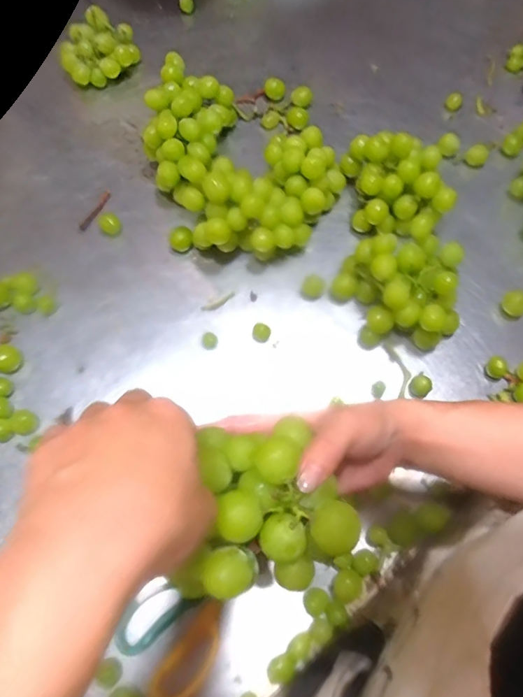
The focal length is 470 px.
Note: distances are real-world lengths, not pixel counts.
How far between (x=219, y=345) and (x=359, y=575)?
26.3cm

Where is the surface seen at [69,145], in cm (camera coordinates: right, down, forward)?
(-25.8, -27.4, 63.6)

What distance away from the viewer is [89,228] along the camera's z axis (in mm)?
587

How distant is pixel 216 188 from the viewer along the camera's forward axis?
1.663 ft

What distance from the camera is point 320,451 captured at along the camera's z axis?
0.877 feet

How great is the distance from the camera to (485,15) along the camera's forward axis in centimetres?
72.8

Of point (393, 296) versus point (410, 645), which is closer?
point (410, 645)

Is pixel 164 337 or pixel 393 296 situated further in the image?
pixel 164 337

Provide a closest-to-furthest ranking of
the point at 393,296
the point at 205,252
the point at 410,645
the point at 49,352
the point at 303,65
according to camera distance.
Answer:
the point at 410,645 → the point at 393,296 → the point at 49,352 → the point at 205,252 → the point at 303,65

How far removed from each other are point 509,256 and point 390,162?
18.9 cm

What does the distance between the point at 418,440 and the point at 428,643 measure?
0.156m

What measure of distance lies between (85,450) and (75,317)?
0.368 meters

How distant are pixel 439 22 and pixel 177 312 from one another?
23.78 inches

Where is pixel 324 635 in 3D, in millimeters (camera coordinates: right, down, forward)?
(53, 238, 399)

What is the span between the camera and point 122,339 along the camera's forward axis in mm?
521

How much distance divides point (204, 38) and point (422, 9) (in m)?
0.338

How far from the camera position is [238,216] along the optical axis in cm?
52.7

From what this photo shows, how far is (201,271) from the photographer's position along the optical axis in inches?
22.71

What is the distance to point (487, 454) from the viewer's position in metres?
0.319

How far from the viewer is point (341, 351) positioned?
524 mm

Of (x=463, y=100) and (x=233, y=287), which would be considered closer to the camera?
(x=233, y=287)

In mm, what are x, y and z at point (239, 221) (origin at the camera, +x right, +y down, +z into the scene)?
(-25, -143, 529)

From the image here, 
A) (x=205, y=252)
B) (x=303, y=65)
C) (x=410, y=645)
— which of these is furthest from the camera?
(x=303, y=65)
